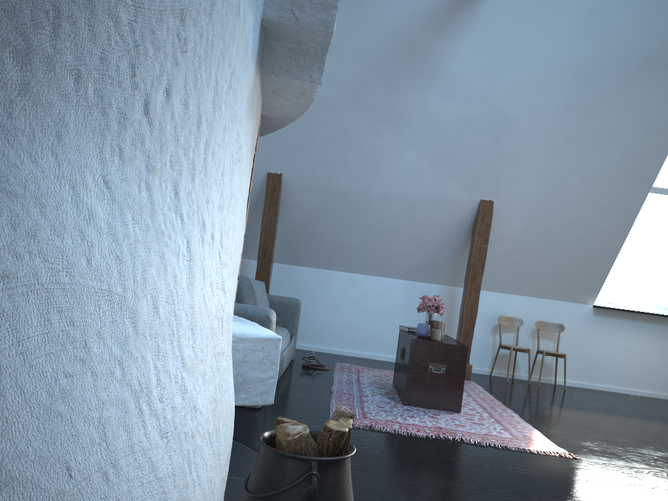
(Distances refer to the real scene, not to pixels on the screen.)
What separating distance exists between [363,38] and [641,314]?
4.47m

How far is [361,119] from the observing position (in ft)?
18.3

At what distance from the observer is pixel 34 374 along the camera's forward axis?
65cm

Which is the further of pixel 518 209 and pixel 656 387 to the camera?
pixel 656 387

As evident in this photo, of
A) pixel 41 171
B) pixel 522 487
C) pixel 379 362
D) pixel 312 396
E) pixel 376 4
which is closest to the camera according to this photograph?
pixel 41 171

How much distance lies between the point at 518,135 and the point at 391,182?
131 centimetres

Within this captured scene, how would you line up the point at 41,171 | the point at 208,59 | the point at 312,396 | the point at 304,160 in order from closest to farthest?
the point at 41,171, the point at 208,59, the point at 312,396, the point at 304,160

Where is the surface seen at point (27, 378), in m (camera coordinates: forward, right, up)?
(0.64, -0.34, -0.14)

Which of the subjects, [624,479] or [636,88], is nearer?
[624,479]

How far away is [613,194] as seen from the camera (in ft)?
18.9

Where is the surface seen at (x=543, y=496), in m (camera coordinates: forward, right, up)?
(2.60, 0.94, -1.11)

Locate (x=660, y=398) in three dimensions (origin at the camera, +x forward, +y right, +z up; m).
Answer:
(6.55, 3.69, -1.68)

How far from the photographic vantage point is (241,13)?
1274mm

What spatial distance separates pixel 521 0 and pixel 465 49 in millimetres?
581

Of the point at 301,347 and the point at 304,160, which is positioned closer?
the point at 304,160

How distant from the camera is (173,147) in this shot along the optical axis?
105 centimetres

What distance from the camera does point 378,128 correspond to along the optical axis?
5.60 metres

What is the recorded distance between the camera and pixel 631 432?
4.35m

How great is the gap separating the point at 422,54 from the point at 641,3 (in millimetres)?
1791

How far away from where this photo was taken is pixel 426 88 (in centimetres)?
531

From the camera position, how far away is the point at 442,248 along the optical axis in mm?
6392

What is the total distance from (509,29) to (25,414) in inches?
201

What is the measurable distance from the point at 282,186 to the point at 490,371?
3166 millimetres
